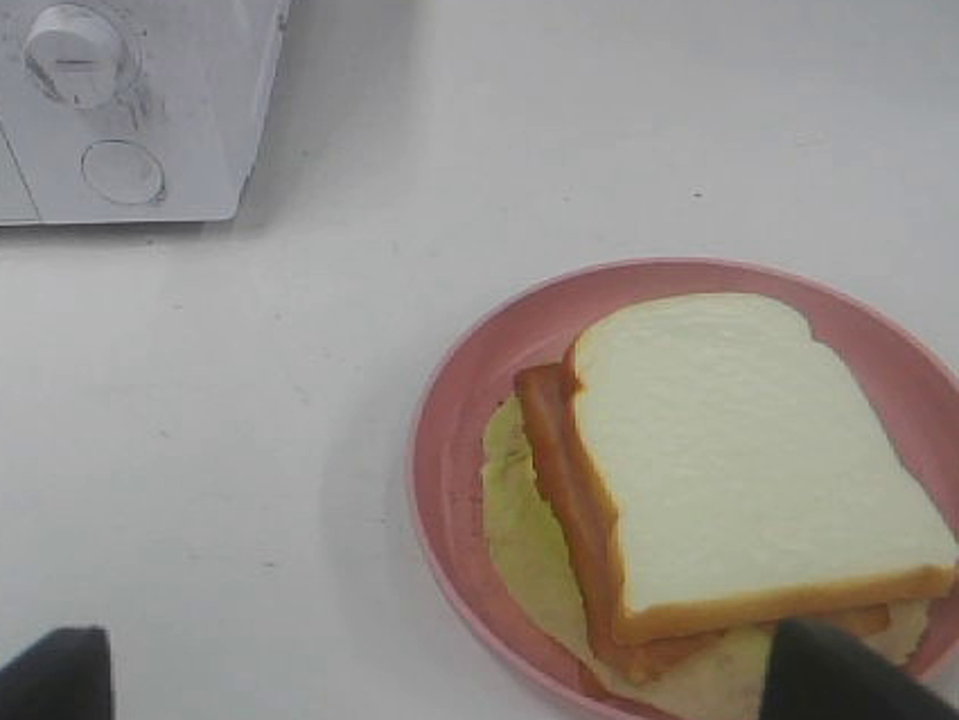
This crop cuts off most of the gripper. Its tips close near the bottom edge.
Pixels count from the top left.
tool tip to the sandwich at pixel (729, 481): 26.3 centimeters
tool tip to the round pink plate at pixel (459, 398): 31.8 centimeters
